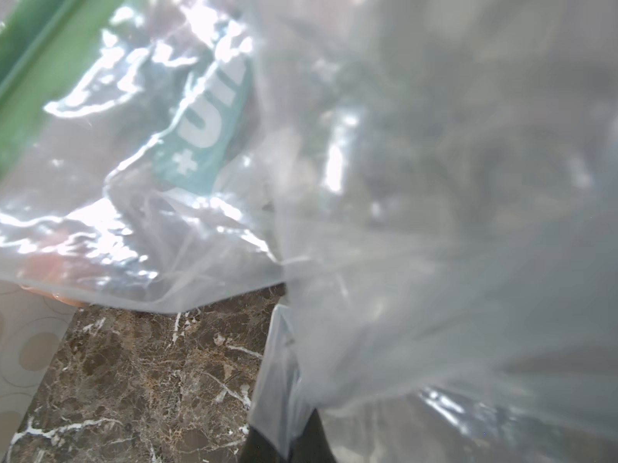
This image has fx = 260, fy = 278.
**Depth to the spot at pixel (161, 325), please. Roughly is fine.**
Approx. 33 centimeters.

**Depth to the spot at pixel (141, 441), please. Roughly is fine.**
Approx. 27 centimeters.

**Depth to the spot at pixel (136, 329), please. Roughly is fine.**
Approx. 34 centimeters.

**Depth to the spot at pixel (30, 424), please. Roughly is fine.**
Approx. 32 centimeters.

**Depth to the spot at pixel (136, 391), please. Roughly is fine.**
Approx. 30 centimeters.

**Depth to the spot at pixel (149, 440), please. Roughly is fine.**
Approx. 27 centimeters.

